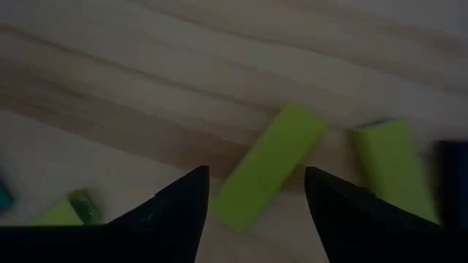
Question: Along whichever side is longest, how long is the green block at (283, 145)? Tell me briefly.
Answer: From one end to the other, the green block at (283, 145) is roughly 76 mm.

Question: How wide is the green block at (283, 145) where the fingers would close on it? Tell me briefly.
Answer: The green block at (283, 145) is approximately 24 mm in width.

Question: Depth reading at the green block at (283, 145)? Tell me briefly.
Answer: The depth of the green block at (283, 145) is 126 mm.

